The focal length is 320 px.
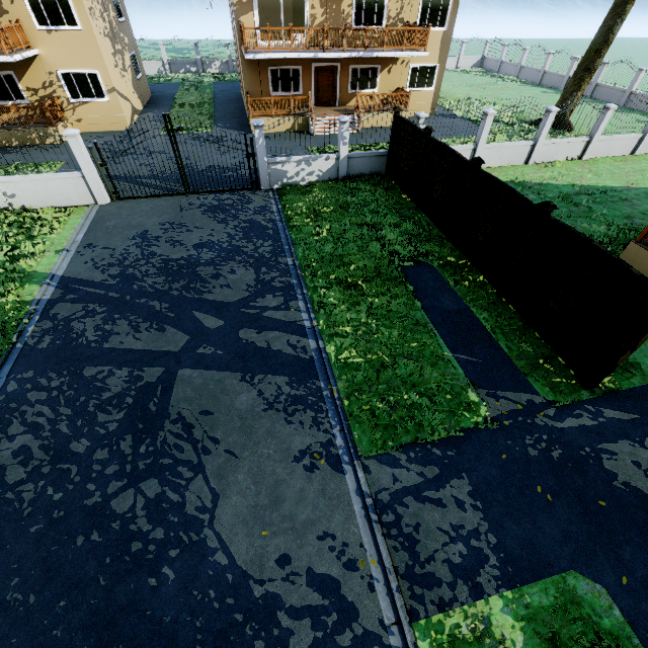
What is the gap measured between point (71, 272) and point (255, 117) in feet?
47.7

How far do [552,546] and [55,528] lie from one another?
24.9 feet

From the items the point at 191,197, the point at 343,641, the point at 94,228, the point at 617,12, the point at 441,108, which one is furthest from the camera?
the point at 441,108

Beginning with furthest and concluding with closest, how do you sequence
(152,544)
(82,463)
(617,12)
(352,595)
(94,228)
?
(617,12) > (94,228) > (82,463) > (152,544) > (352,595)

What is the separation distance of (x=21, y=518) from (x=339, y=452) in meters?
5.17

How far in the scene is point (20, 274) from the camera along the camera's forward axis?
9.51 m

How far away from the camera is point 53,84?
1748 centimetres

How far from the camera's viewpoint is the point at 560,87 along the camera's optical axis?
1160 inches

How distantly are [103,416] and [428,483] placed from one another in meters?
6.22

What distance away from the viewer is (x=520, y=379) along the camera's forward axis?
6965mm

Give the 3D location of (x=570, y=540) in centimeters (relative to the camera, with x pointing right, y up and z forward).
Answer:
(373, -327, 490)

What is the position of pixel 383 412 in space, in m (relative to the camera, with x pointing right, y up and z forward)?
(1.18, -1.77, 6.47)

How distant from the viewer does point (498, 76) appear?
34406 millimetres

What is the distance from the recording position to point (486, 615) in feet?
14.3

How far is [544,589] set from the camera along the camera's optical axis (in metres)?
4.52

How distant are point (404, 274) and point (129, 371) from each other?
7552 millimetres

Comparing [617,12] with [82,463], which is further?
[617,12]

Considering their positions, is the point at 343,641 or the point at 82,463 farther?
the point at 82,463

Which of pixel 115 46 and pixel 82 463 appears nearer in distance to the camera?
pixel 82 463

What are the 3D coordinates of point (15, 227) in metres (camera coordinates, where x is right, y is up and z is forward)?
(-10.57, 3.32, 11.11)

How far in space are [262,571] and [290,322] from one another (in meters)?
5.09

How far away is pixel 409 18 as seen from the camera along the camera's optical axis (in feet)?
62.3

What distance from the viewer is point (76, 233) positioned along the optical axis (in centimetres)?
1107
